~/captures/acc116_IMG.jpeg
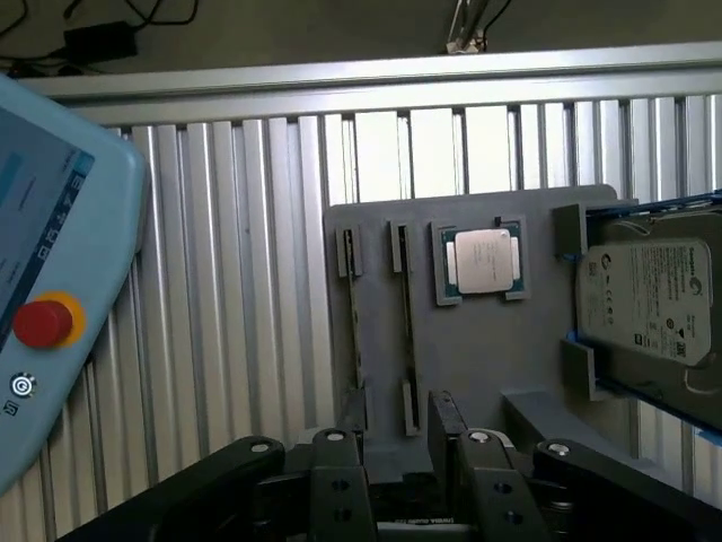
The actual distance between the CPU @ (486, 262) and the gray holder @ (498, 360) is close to 7 cm.
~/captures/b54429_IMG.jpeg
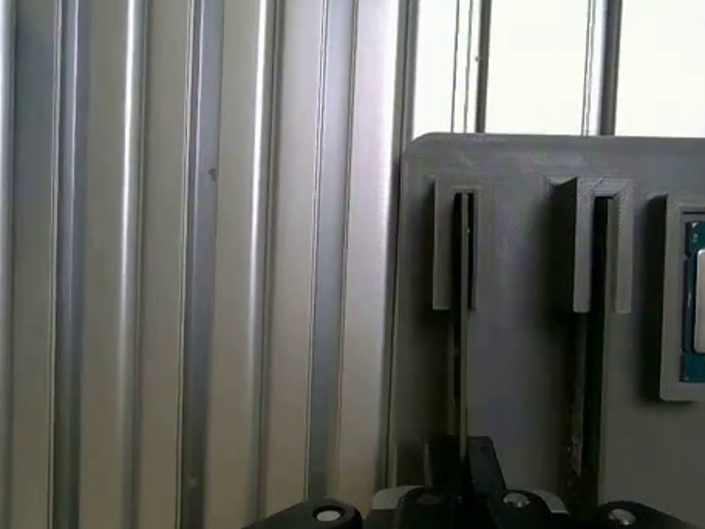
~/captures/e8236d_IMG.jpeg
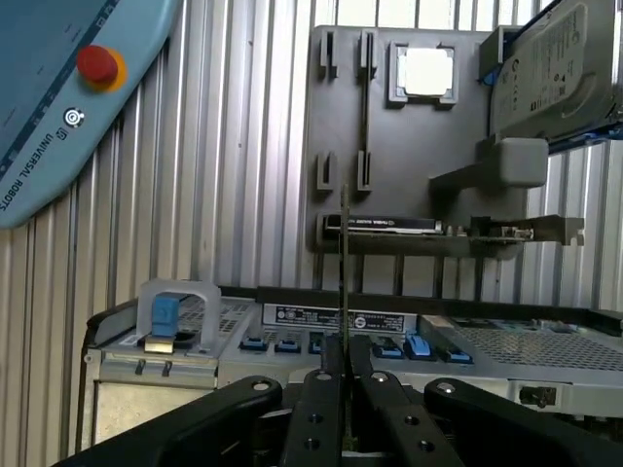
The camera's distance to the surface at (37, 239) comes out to 36 cm.
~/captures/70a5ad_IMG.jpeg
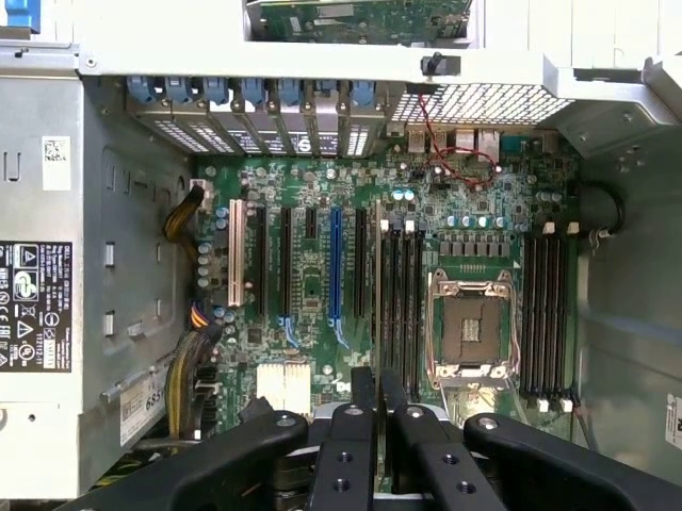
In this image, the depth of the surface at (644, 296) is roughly 29 cm.
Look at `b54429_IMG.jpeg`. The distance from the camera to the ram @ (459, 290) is 16 cm.
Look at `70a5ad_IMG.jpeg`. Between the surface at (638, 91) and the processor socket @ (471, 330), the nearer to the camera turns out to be the surface at (638, 91).
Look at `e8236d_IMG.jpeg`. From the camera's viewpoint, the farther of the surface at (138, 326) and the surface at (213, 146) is the surface at (213, 146).
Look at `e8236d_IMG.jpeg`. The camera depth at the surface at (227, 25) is 37 cm.
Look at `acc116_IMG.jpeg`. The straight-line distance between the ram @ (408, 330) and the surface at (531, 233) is 11 cm.
